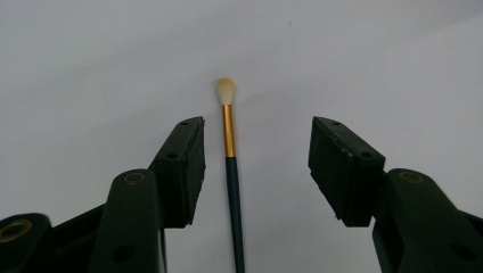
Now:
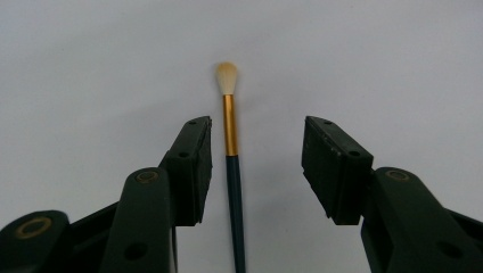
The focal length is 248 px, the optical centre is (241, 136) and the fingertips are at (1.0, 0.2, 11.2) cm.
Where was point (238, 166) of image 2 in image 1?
[236, 167]
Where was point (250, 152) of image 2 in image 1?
[247, 154]
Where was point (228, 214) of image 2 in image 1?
[227, 211]
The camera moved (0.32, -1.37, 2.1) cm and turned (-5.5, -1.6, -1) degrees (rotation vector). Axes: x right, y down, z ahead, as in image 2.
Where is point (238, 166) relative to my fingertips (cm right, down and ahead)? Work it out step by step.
Same point in image 1: (236, 167)
Lens distortion: small
With the camera's turn undone = (236, 167) rotated by (5.5, 1.6, 1) degrees = (243, 143)
Disparity in y = 143 − 166 = -23 px
Pixels from centre = 143 − 136 = 7 px
Depth = (focal length × move down − pixels from centre × move ahead) ÷ disparity = (248 × (-1.37) − 7 × 2.1) ÷ (-23) = (-339.76 − 14.7) ÷ (-23) = -354.46 ÷ (-23) = 15.4 cm
Right of the camera = (x − centre x) × depth ÷ focal length = (238 − 241) × 15.4 ÷ 248 = -0.2 cm
Down from the camera = (y − centre y) × depth ÷ focal length = (166 − 136) × 15.4 ÷ 248 = 1.9 cm
Offset = (right, down, depth) − fingertips = (-0.2, 1.9, 15.4) − (1.0, 0.2, 11.2) = (-1.2, 1.7, 4.2) cm
Between the fingers? no
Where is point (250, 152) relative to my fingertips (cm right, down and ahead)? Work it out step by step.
Same point in image 1: (247, 154)
Lens distortion: small
With the camera's turn undone = (247, 154) rotated by (5.5, 1.6, 1) degrees = (254, 130)
Disparity in y = 130 − 152 = -22 px
Pixels from centre = 130 − 136 = -6 px
Depth = (focal length × move down − pixels from centre × move ahead) ÷ disparity = (248 × (-1.37) − (-6) × 2.1) ÷ (-22) = (-339.76 − (-12.6)) ÷ (-22) = -327.16 ÷ (-22) = 14.9 cm
Right of the camera = (x − centre x) × depth ÷ focal length = (250 − 241) × 14.9 ÷ 248 = 0.5 cm
Down from the camera = (y − centre y) × depth ÷ focal length = (152 − 136) × 14.9 ÷ 248 = 1.0 cm
Offset = (right, down, depth) − fingertips = (0.5, 1.0, 14.9) − (1.0, 0.2, 11.2) = (-0.5, 0.8, 3.7) cm
Between the fingers? no
